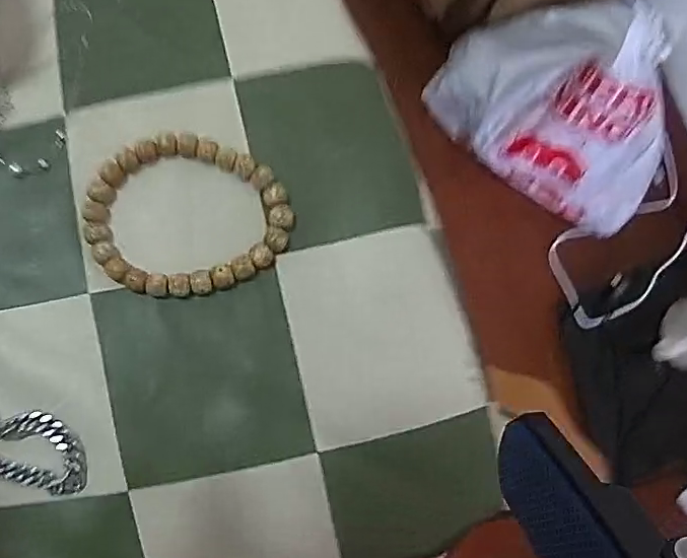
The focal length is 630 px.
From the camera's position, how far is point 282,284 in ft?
0.81

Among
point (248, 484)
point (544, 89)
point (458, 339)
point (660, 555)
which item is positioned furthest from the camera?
point (544, 89)

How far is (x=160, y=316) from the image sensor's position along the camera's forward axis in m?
0.24

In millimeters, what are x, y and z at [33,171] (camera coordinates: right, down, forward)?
(-128, -44, 235)

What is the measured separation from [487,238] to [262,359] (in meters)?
0.54

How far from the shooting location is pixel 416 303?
0.25 m

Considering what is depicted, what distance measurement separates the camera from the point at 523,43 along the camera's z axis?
63.8 cm

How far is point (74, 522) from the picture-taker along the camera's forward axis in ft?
0.71

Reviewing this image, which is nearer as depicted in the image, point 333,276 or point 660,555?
point 660,555

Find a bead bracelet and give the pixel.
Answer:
(191, 199)

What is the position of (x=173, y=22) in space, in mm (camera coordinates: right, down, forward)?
(-74, -115, 256)

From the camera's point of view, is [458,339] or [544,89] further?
[544,89]

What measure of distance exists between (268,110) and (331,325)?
9.4 cm

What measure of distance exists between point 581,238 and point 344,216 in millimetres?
574

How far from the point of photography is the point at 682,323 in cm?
68.1

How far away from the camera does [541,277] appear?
2.413ft

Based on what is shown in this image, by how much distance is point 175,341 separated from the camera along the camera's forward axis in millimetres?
235

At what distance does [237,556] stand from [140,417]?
6.7cm
